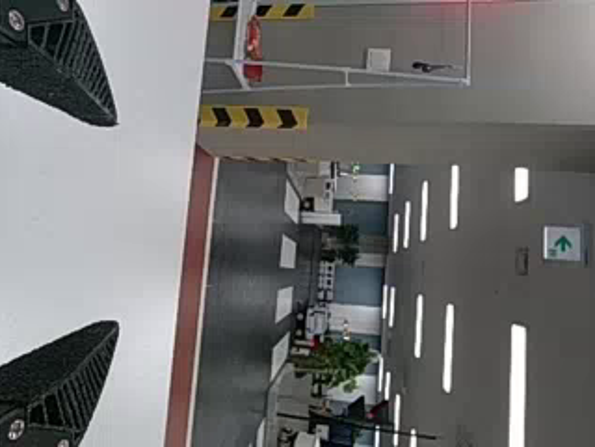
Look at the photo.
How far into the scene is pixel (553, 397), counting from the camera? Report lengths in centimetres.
318.7 centimetres.
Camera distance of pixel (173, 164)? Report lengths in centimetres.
55.7 centimetres.
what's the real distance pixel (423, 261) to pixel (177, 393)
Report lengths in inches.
284.0 inches.
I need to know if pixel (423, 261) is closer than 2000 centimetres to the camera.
Yes.
